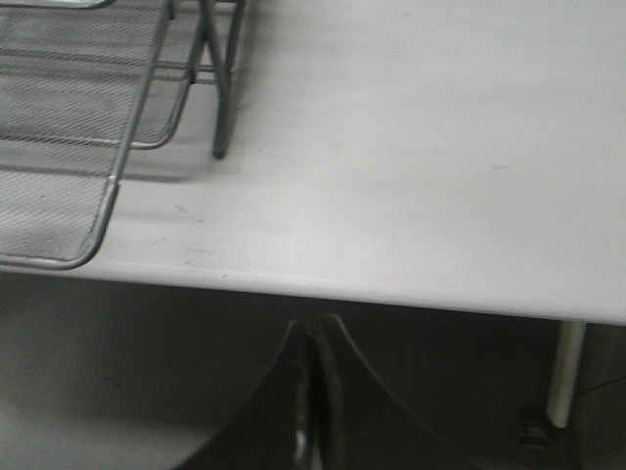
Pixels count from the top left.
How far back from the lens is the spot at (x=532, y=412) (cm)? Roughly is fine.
Estimated at 89cm.

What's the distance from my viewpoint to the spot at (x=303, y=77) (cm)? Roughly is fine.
About 46cm.

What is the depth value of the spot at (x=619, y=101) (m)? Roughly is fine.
0.44m or so.

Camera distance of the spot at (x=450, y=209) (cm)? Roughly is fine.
About 39cm from the camera.

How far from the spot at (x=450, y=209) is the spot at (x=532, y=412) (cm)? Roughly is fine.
~68cm

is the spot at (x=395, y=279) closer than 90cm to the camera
Yes

